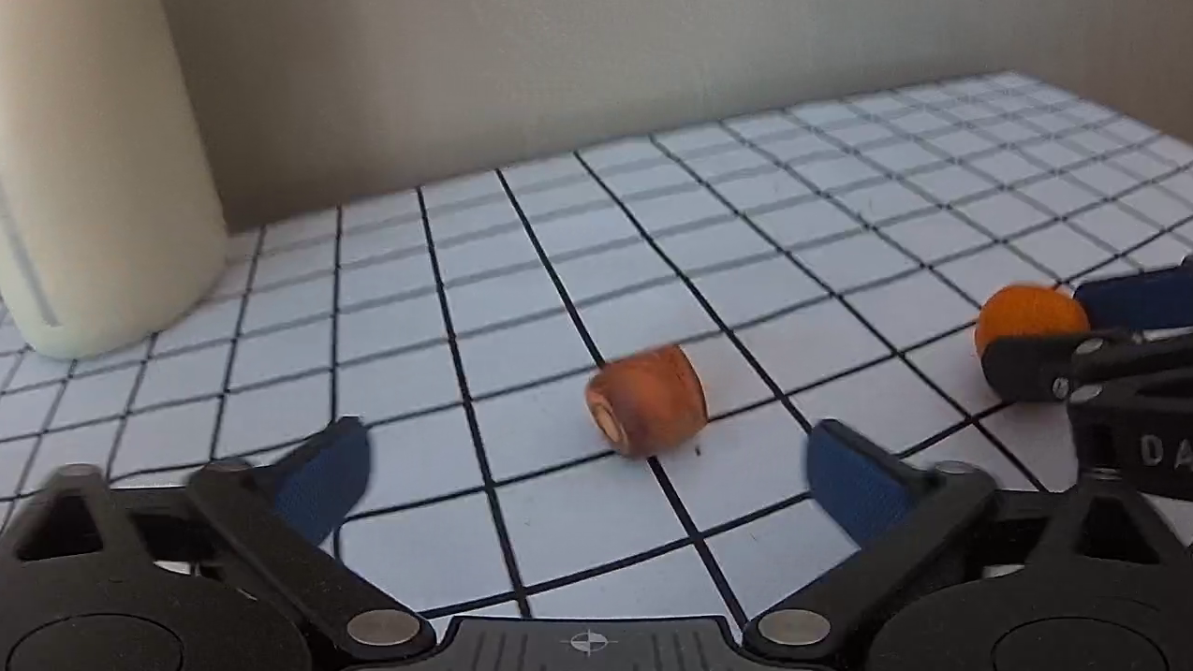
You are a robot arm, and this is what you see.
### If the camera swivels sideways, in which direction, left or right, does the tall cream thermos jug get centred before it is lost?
left

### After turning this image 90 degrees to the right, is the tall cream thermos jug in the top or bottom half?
top

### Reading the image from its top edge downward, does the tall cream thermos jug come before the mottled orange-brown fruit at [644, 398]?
yes

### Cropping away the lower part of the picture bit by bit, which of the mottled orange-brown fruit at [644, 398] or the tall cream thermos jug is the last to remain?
the tall cream thermos jug

